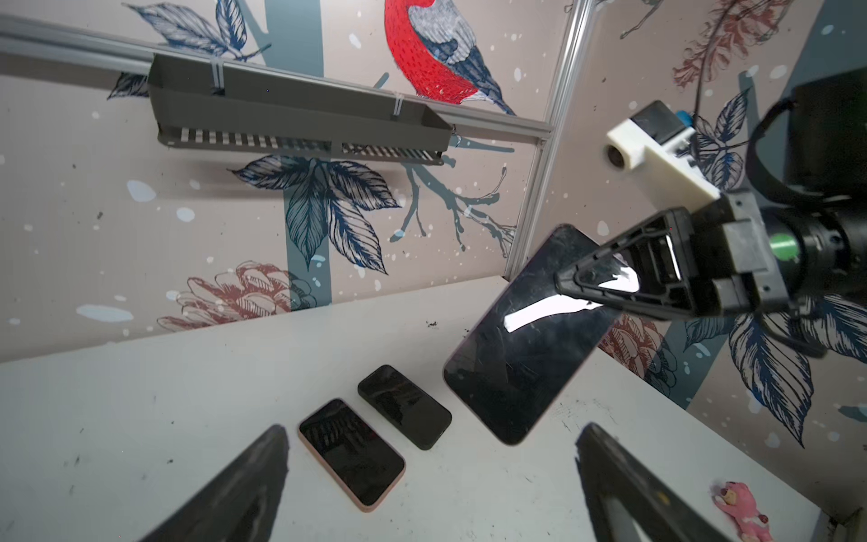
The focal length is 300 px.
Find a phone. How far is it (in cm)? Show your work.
Pixel: (411, 409)
Opposite edges: (368, 375), (440, 435)
Apparent size = √((440 − 368)² + (435 − 375)²) = 94 px
Physical size ≈ 14.8 cm
Depth = focal length × physical size ÷ apparent size = 300 × 14.8 ÷ 94 = 47.2 cm
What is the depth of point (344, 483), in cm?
36.7
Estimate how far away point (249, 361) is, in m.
0.521
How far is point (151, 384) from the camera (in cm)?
45.3
